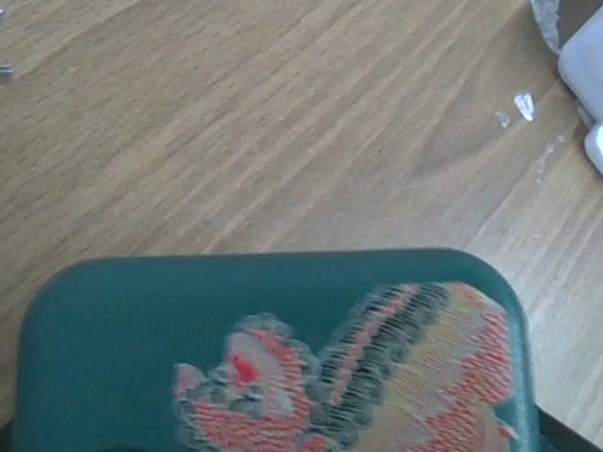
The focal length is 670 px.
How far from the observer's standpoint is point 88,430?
0.071m

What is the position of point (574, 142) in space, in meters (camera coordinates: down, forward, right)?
(-0.026, 0.216, 0.087)

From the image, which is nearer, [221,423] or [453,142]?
[221,423]

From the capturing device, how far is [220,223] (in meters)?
0.153

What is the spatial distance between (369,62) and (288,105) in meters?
0.030

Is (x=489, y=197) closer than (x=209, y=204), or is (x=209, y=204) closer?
(x=209, y=204)

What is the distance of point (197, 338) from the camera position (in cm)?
7.4

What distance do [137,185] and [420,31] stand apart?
9.9 cm

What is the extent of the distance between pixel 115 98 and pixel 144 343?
0.089 m

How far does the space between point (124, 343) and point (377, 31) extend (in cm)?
14.0

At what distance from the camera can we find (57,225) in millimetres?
136

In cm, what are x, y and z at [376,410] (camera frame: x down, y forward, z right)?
(2.0, 7.4, 0.8)

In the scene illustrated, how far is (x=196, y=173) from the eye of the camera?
15.3cm

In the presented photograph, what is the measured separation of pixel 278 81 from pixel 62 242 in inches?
2.66

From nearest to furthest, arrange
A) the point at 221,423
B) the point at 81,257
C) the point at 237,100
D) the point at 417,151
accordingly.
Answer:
the point at 221,423 → the point at 81,257 → the point at 237,100 → the point at 417,151

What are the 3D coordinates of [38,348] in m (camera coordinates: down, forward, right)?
(0.013, 0.072, -0.029)

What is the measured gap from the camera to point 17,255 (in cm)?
13.1

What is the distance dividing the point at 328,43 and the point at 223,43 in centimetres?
3.1

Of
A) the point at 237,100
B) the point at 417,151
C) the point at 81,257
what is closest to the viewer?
the point at 81,257

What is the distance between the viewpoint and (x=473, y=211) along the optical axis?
18.9 centimetres

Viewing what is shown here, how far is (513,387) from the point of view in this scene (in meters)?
0.077

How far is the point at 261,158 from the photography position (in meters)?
0.162

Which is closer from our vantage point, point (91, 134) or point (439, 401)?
point (439, 401)
